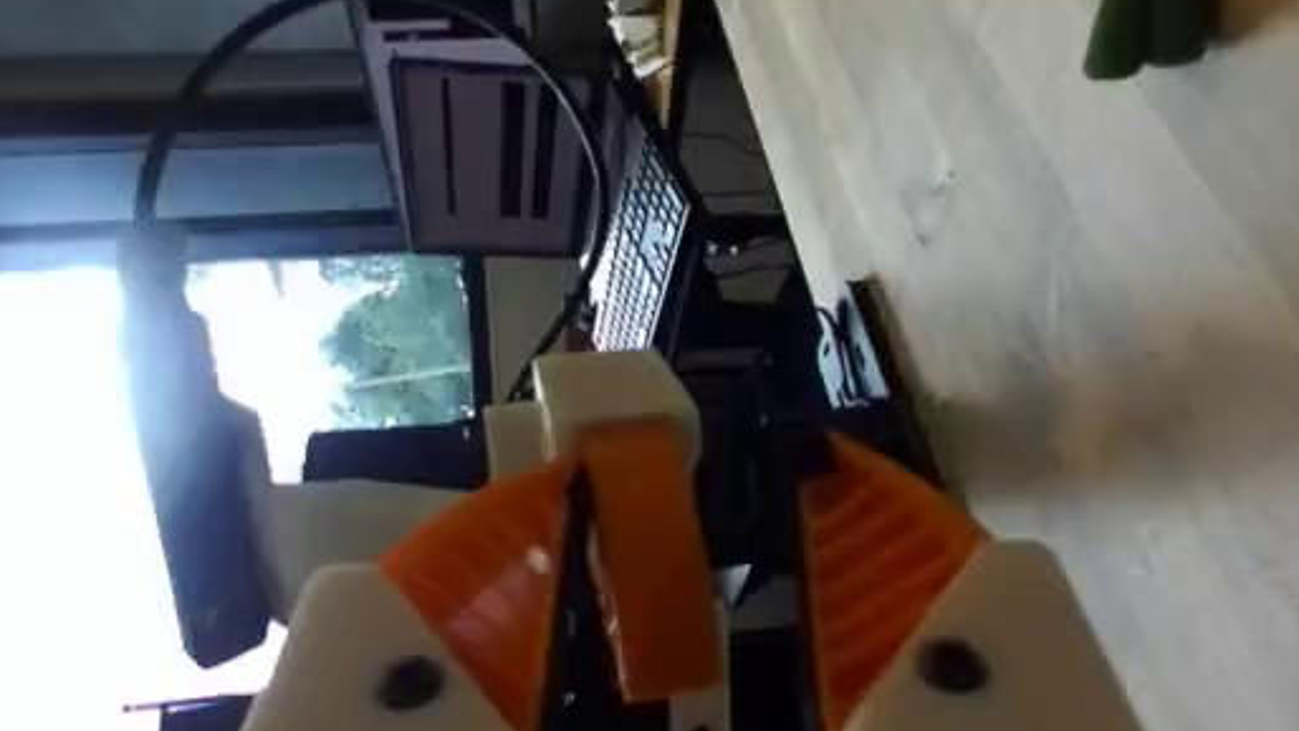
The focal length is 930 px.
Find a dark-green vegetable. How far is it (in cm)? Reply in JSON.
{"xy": [1146, 26], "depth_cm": 24.8}
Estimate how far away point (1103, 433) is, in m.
0.308
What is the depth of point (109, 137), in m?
3.321
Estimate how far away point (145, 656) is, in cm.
262.2
